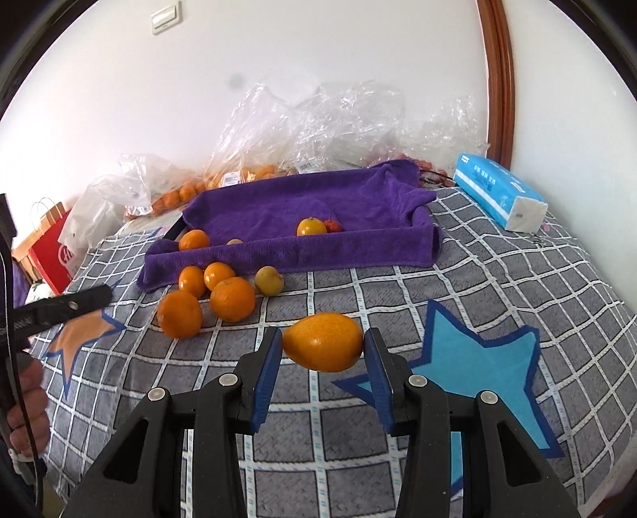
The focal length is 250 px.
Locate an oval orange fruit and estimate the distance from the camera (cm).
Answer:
(322, 341), 10.5 cm

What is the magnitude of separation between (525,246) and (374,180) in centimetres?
24.4

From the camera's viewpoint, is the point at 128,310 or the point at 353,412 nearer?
the point at 353,412

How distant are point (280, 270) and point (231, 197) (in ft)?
0.732

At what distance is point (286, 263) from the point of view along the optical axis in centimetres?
23.8

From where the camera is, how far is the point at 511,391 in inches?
4.58

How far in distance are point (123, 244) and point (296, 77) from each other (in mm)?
495

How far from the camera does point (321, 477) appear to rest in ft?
0.331

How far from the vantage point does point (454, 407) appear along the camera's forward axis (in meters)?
0.063

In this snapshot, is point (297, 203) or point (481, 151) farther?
point (481, 151)

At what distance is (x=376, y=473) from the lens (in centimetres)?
9.9

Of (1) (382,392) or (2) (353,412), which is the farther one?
(2) (353,412)

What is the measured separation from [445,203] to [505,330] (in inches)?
9.19

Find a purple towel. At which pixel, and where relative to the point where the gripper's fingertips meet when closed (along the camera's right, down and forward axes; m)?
[302,247], offset (-0.021, -0.059, 0.102)

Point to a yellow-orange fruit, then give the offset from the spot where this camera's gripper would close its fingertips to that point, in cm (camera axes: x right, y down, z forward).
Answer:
(311, 227), offset (-1.3, -8.2, 11.9)

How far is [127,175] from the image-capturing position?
0.329 meters

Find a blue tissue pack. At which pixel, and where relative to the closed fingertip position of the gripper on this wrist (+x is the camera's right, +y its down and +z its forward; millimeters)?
[499, 197], offset (236, -137, 128)

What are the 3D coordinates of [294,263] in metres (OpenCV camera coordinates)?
(-0.028, -0.007, 0.238)

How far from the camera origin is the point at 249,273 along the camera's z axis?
24.3 centimetres

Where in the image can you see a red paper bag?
[49,247]

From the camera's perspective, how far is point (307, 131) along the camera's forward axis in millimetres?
400

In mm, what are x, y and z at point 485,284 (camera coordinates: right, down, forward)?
(147, 12, 188)
